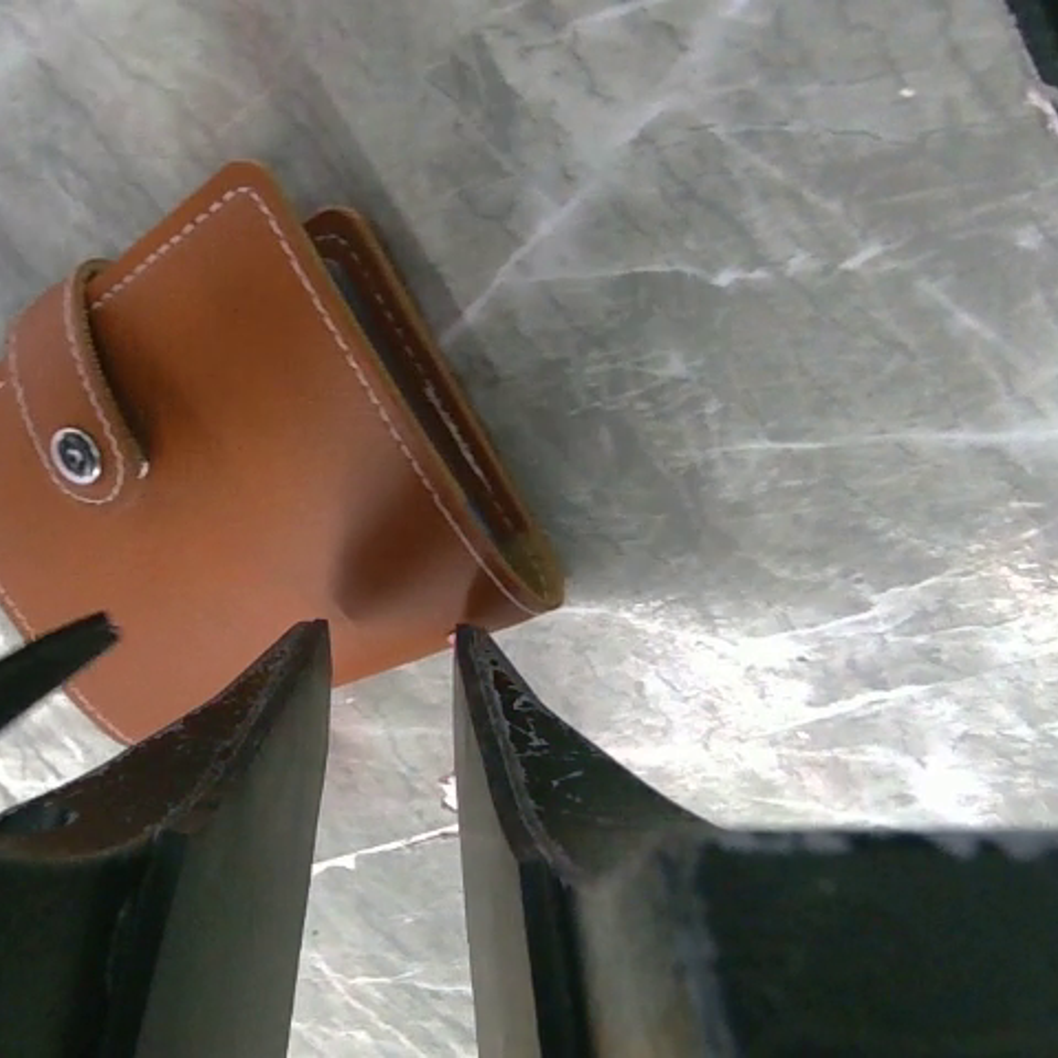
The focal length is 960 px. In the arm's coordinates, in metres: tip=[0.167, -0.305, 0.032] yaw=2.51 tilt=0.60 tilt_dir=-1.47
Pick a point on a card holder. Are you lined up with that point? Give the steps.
Card holder: at (208, 468)
Spot straight below the gripper: (408, 626)
Gap right in the image ≈ -0.034 m
Gap up in the image ≈ 0.023 m
Image right, in the arm's axes = (cos(yaw), sin(yaw)) = (cos(2.51), sin(2.51)) = (-0.807, 0.590)
Image up, in the arm's axes = (-sin(yaw), cos(yaw)) = (-0.590, -0.807)
Move = gap right × image right + gap up × image up = -0.034 × (-0.807, 0.590) + 0.023 × (-0.590, -0.807) = (0.014, -0.039) m
Goal = tip + move = (0.167, -0.305) + (0.014, -0.039) = (0.181, -0.344) m
Distance to move = √(0.014² + (-0.039)²) = 0.041 m
Lined up (within 0.02 m)? 0.041 ≥ 0.02, so no
